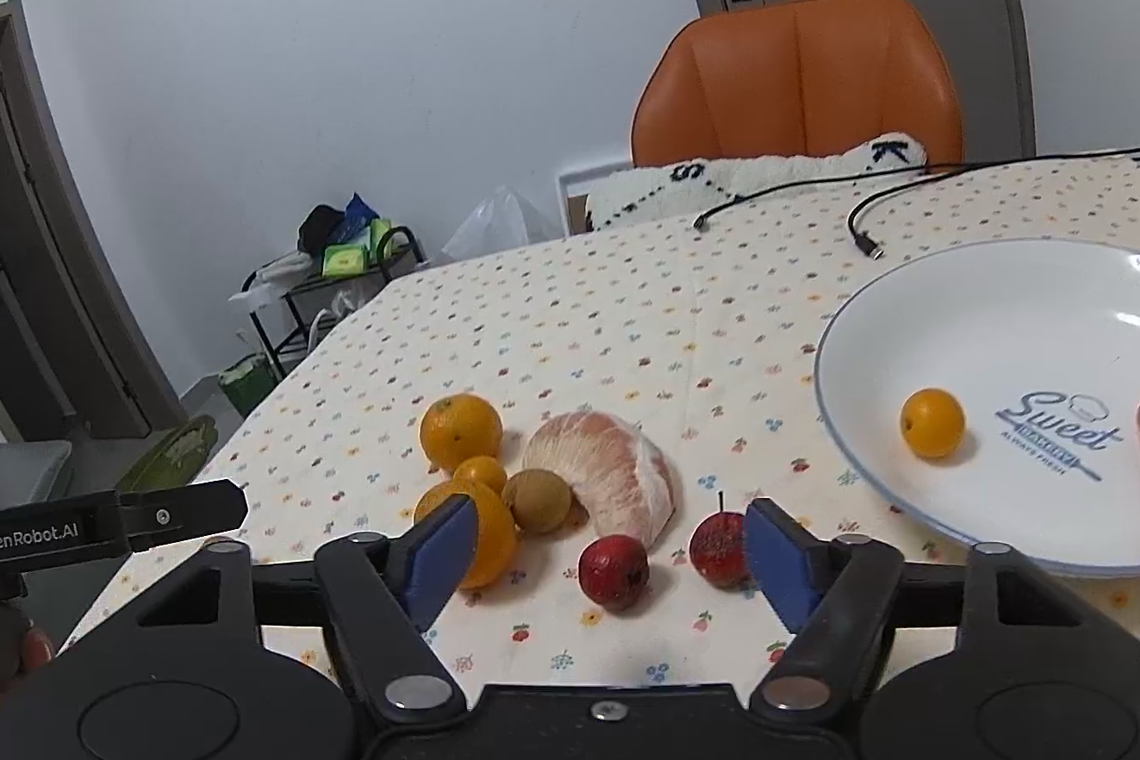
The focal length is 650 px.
If someone meant to list the brown fruit located at x=535, y=494 and the red stemmed fruit located at x=717, y=545 from right to left but mistakenly went left to right, which would they name first, the brown fruit located at x=535, y=494 or the red stemmed fruit located at x=717, y=545?
Answer: the brown fruit
Panning a tight window horizontally from the brown fruit located at x=535, y=494 toward the red stemmed fruit located at x=717, y=545: is that a pan to the left or right?
Answer: right
